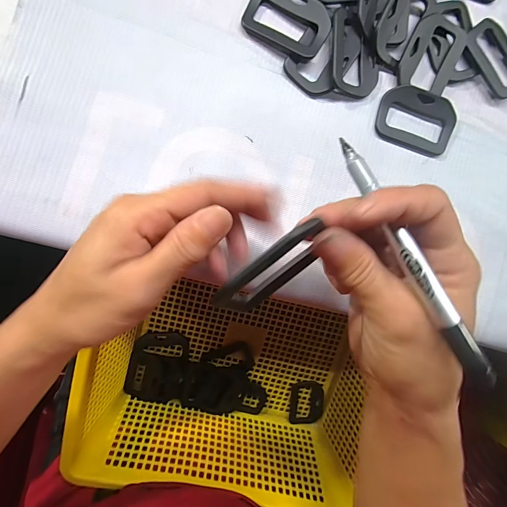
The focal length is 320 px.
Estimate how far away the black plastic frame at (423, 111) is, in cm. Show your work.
Opposite edges: (379, 105), (452, 132)
True span ~ 6.0 cm
Apparent span = sqrt((452 - 379)**2 + (132 - 105)**2) = 78 px
Distance = focal length * true span / apparent span = 320 * 6.0 / 78 = 24.6 cm
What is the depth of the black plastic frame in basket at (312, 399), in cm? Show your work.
Opposite edges: (306, 380), (306, 424)
True span ~ 5.5 cm
Apparent span = 424 - 380 = 44 px
Distance = focal length * true span / apparent span = 320 * 5.5 / 44 = 40.0 cm
